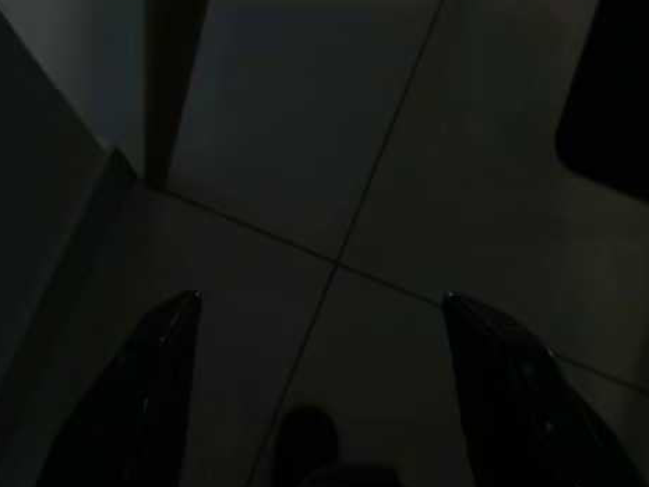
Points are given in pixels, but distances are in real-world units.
Input: What distance separates point <346, 211> from point <27, 332>?
Output: 394 millimetres
Input: Camera-to-point <32, 250> range?
Output: 538 millimetres
Input: Compute the depth of point <339, 402> in camera coordinates.
Output: 663 millimetres
Input: How far apart are point <624, 380> and point <32, 250> in real space, point to point?
Output: 694 millimetres
Input: Roughly how far is point <66, 348> from point <0, 426> in the actual scene?
Output: 108 millimetres
Input: does the camera sit more than 1000 millimetres from point <0, 426>
Output: nope
Input: Could you estimate how far point <27, 332> is from the camera?
Output: 573 millimetres
Input: From where this photo was taken, how far away is point <346, 211>?
Output: 709 millimetres
